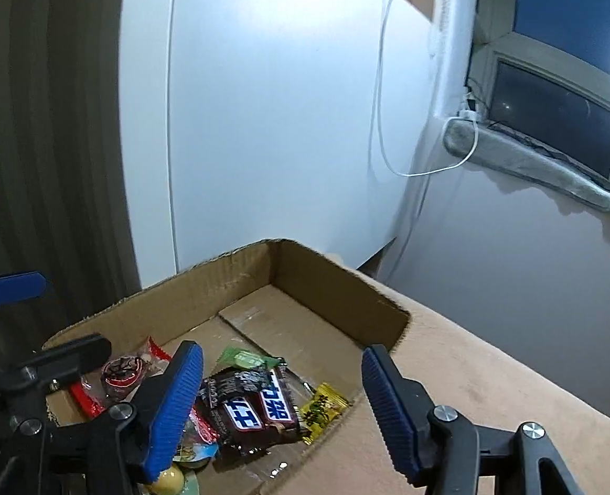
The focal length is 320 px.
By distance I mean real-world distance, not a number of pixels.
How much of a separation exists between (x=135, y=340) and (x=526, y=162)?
0.737 m

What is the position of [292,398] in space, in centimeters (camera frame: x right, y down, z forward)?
(-0.7, 11.1, 22.0)

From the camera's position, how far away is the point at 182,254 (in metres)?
0.263

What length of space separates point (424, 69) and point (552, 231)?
1.415 feet

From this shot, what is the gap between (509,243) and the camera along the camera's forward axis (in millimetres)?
629

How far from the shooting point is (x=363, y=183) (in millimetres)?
515

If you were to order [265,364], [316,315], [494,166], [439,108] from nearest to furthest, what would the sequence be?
1. [265,364]
2. [316,315]
3. [494,166]
4. [439,108]

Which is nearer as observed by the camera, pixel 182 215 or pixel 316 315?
pixel 182 215

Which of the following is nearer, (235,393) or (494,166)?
(235,393)

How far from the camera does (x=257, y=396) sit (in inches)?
8.20

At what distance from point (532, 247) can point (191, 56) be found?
2.375 feet

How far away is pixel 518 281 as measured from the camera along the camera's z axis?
63.4 centimetres

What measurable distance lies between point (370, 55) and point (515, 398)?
0.443 m

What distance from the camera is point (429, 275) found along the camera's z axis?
0.790 m

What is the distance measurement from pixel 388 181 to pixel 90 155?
1.674 feet

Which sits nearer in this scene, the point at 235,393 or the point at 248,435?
the point at 248,435

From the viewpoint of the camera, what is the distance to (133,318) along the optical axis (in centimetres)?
22.8

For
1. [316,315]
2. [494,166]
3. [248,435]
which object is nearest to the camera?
[248,435]

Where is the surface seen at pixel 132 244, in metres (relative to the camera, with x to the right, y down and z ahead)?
(-0.123, -0.004, 0.209)

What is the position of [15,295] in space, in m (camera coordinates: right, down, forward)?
(-0.174, 0.026, 0.136)

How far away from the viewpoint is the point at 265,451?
0.193 metres

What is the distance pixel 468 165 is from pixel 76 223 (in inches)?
28.25

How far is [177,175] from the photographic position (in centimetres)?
22.5
